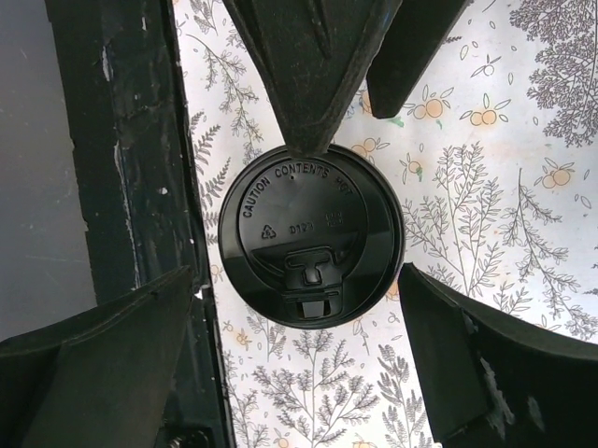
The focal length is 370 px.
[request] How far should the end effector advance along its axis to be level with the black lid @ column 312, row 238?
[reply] roughly 21 mm
